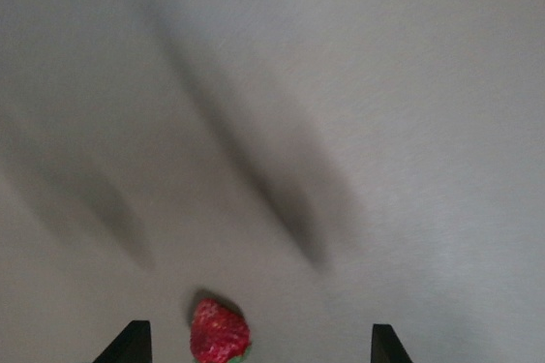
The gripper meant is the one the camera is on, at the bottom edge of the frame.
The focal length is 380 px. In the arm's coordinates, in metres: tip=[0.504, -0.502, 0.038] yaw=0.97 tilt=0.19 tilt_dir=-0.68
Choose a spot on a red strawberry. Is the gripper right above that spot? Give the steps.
Red strawberry: at (219, 332)
Where the gripper would land: (267, 299)
Offset right in the picture: about -0.024 m
Offset up in the picture: about -0.011 m
Picture right, in the arm's axes = (cos(yaw), sin(yaw)) = (cos(0.97), sin(0.97)) = (0.565, 0.825)
Picture up, in the arm's axes = (-sin(yaw), cos(yaw)) = (-0.825, 0.565)
Move = offset right * picture right + offset up * picture up = -0.024 * (0.565, 0.825) + (-0.011) * (-0.825, 0.565) = (-0.004, -0.026) m
Target = tip + move = (0.504, -0.502) + (-0.004, -0.026) = (0.500, -0.528) m
Length of the move = sqrt((-0.004)^2 + (-0.026)^2) = 0.026 m
Lined up (within 0.02 m)? 0.026 >= 0.02, so no
